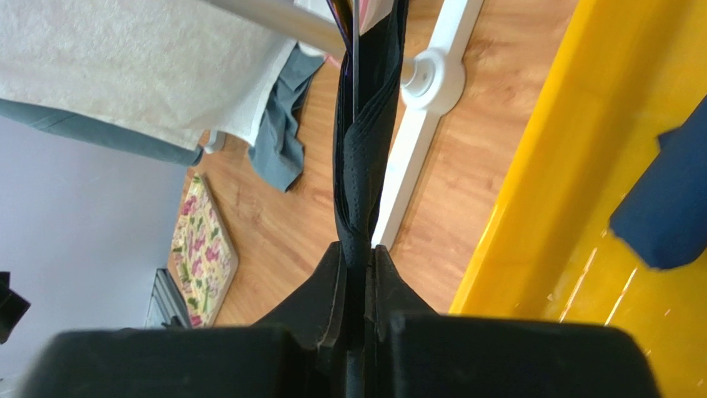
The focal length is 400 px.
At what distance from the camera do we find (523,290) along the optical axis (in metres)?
0.29

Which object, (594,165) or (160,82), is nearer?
(594,165)

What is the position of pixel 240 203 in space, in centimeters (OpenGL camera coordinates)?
(-20.0, -0.9, -71.3)

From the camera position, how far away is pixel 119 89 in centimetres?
51.8

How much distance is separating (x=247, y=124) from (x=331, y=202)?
22.7 cm

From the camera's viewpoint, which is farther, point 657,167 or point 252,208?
point 252,208

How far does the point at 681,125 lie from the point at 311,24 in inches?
9.68

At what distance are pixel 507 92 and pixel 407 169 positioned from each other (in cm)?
11.1

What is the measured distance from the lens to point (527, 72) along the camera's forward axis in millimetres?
322

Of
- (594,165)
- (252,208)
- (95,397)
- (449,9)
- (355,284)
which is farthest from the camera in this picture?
(252,208)

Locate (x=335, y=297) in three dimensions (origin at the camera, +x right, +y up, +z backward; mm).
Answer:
(-4, -23, -93)

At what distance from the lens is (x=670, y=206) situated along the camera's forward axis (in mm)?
219

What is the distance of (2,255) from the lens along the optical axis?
35.11 inches

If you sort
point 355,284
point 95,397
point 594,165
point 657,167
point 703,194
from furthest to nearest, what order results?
point 594,165, point 657,167, point 703,194, point 355,284, point 95,397

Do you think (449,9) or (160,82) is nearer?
(449,9)

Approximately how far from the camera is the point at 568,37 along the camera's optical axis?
0.776ft

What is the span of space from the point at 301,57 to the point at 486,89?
1.022 ft

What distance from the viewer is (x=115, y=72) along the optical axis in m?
0.50

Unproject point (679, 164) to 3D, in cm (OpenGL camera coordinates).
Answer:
(18.0, 1.9, -21.9)

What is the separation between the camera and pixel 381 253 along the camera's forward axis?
13.0 centimetres

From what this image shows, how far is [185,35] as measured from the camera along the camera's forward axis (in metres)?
0.49

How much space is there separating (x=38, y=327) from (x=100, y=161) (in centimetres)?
46.5

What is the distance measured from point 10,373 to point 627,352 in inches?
54.49
